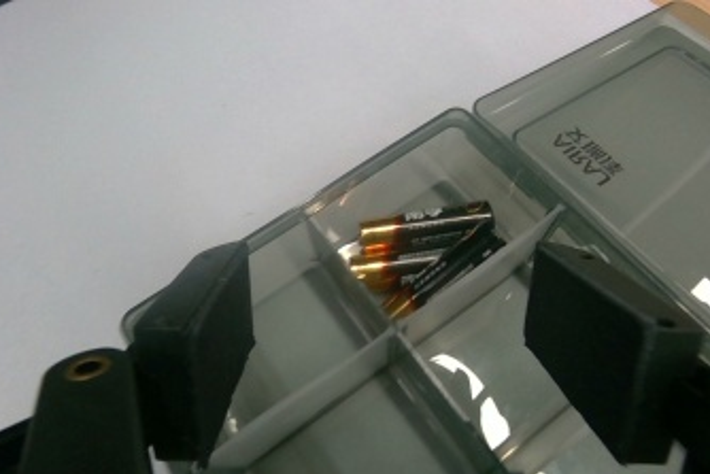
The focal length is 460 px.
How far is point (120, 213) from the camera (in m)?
0.198
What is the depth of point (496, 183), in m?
0.182
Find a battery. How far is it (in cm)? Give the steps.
Position in the image: (419, 228)
Opposite edges: (359, 239), (492, 218)
Size in the image = √((492 - 359)² + (239 - 218)²) = 135 px
Real size ≈ 4.9 cm
Depth = focal length · real size / size in the image = 460 · 4.9 / 135 = 16.7 cm
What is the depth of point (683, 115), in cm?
19.6
